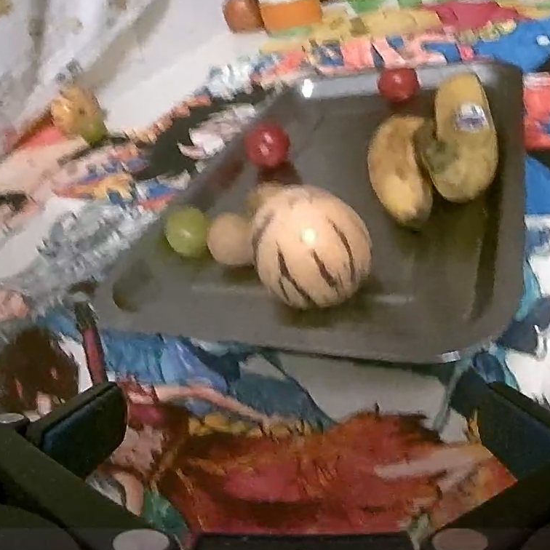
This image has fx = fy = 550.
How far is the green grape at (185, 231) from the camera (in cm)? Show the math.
True span ≈ 2.8 cm
Endpoints: (184, 257), (188, 206)
Span in pixels = sqrt((188 - 184)^2 + (257 - 206)^2) = 51 px
Distance from the camera = focal length * true span / span in pixels = 550 * 2.8 / 51 = 30.2 cm
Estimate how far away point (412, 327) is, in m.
0.207
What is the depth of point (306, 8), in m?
0.625
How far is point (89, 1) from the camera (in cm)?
50.5
